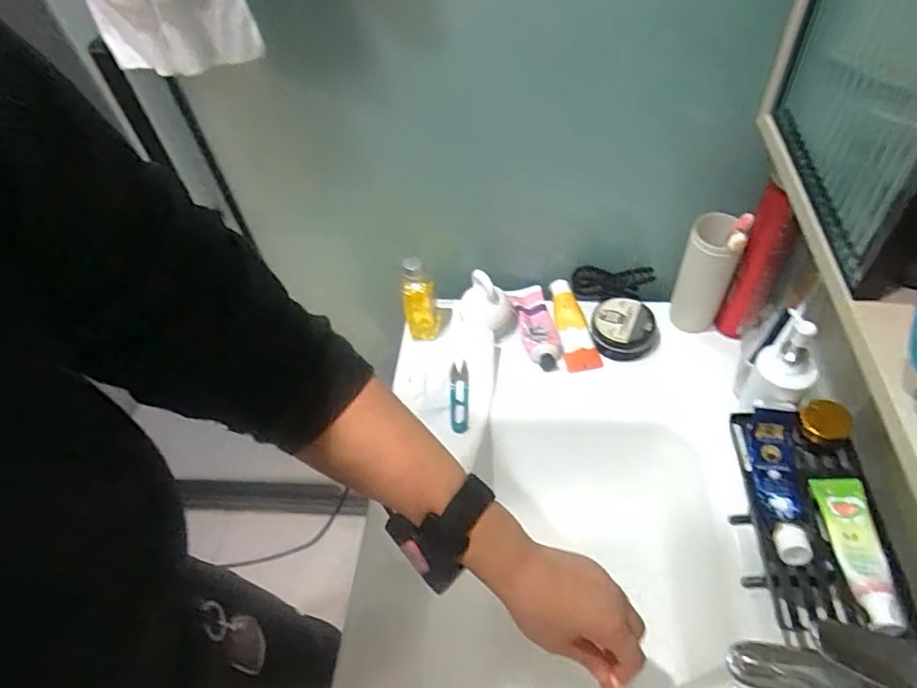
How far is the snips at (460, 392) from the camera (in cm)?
71.9
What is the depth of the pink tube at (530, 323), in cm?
77.5
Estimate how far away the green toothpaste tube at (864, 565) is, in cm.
48.7
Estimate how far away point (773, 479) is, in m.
0.51
